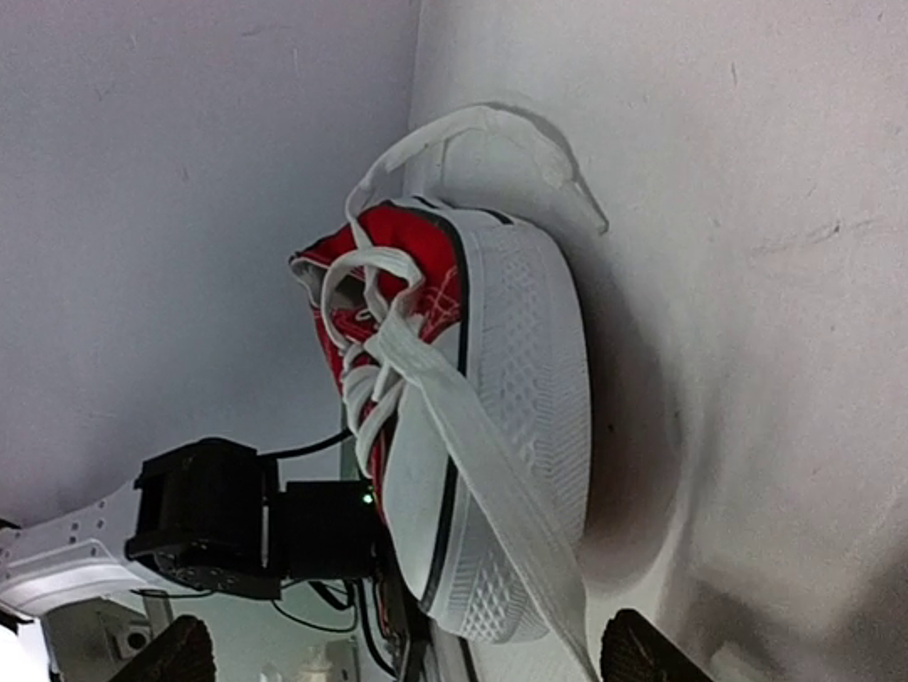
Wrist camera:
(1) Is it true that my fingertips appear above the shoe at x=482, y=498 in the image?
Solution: No
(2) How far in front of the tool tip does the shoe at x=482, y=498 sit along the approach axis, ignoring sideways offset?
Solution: ~1.1 cm
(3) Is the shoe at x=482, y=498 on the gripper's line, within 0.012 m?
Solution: No
